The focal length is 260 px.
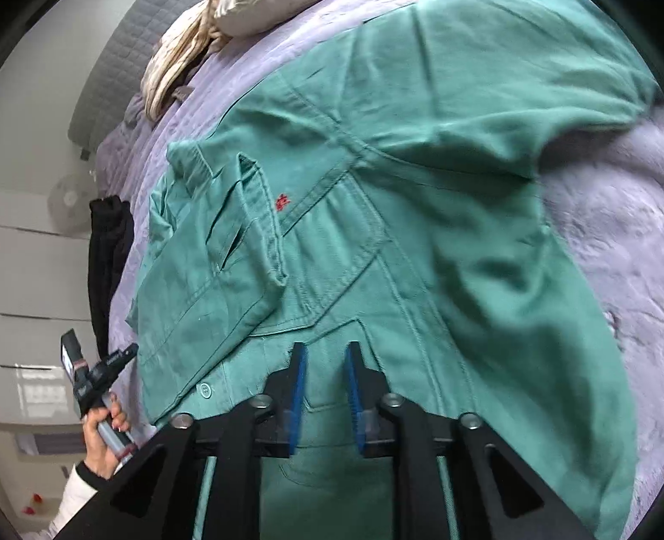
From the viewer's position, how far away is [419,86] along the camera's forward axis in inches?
4.73

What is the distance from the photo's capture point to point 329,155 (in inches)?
6.13

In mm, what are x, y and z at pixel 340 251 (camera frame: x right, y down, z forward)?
(5, -10, 150)

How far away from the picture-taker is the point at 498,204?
0.334ft

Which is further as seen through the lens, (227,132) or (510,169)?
(227,132)

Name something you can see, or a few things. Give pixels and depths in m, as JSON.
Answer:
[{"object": "green shirt", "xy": [416, 199], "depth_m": 0.122}]

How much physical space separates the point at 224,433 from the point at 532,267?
5.19 inches

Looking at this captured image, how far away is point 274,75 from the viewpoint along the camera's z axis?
183mm

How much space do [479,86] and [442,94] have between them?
0.080ft

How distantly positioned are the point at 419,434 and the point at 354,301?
0.285 feet

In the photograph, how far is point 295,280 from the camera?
167 millimetres

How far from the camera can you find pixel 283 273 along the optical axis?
168 millimetres

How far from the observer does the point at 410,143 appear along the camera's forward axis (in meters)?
0.12

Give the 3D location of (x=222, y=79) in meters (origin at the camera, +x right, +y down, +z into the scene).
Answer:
(-0.176, -0.319, 0.319)

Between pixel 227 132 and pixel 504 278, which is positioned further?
pixel 227 132

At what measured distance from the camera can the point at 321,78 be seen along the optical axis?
0.16m

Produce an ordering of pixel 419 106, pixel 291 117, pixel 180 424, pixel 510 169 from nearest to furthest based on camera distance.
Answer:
pixel 180 424 → pixel 510 169 → pixel 419 106 → pixel 291 117
